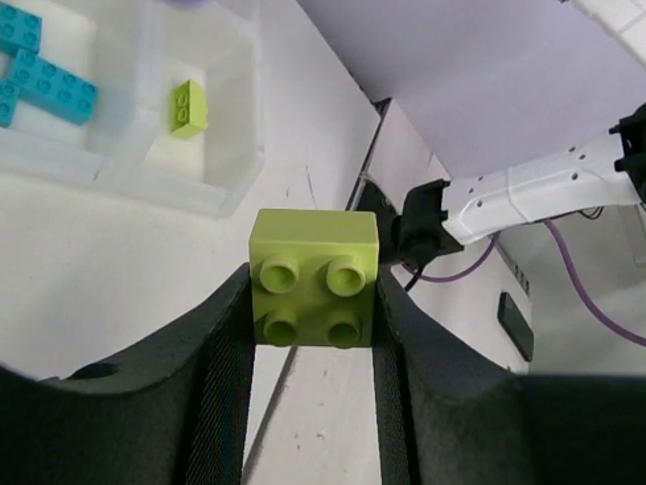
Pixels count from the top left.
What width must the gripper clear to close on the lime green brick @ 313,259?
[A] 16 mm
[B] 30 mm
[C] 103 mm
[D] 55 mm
[B] 30 mm
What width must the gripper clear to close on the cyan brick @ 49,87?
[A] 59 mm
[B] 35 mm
[B] 35 mm
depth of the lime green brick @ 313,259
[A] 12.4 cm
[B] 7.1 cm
[A] 12.4 cm
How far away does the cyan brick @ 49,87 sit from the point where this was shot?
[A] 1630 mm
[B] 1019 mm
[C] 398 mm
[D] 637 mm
[C] 398 mm
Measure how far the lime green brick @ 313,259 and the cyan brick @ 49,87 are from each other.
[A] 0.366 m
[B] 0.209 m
[A] 0.366 m
